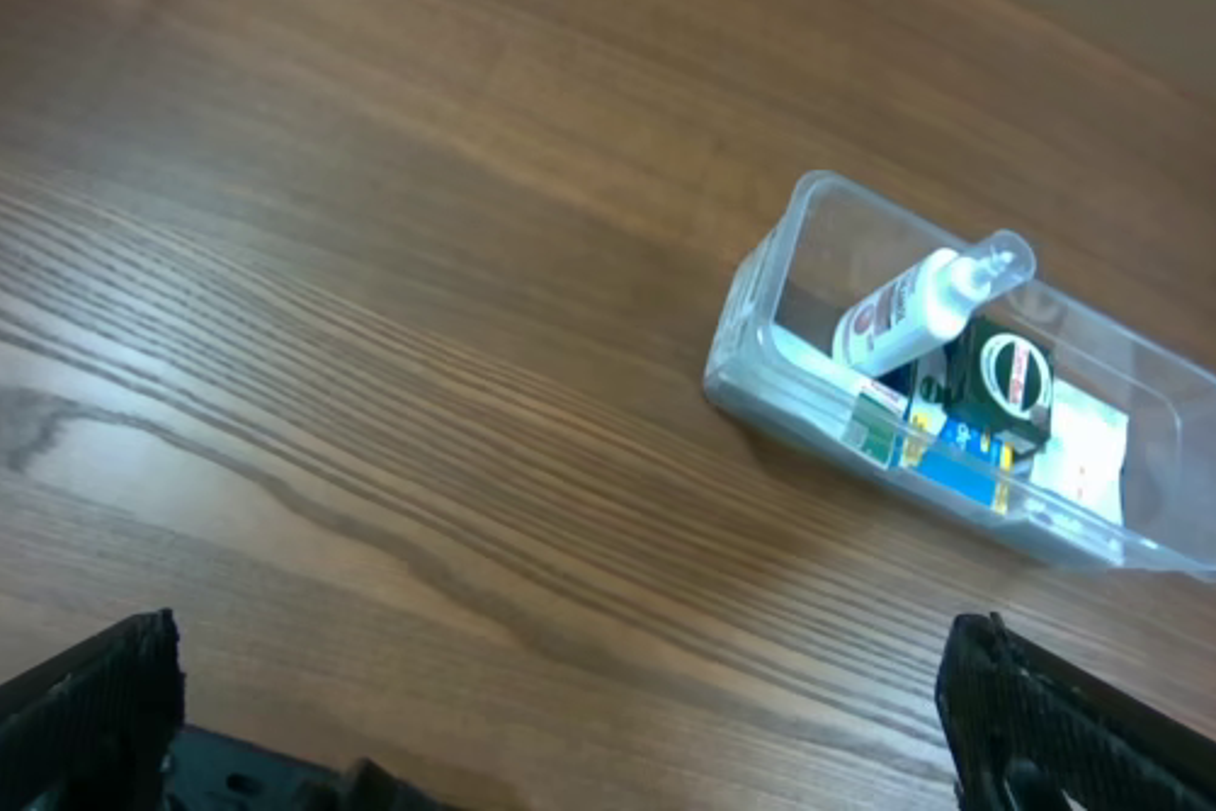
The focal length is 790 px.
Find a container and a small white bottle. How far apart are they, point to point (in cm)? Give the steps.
Container: pixel (845, 241), depth ≈ 48.8 cm
Small white bottle: pixel (911, 316), depth ≈ 44.6 cm
Difference in the image plane ≈ 5.5 cm
Depth difference = 48.8 - 44.6 = 4.2 cm
Distance = sqrt(difference in the image plane^2 + depth difference^2) = sqrt(5.5^2 + 4.2^2) = 6.9 cm
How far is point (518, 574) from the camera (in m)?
0.434
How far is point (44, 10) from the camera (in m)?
0.466
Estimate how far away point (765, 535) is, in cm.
47.8
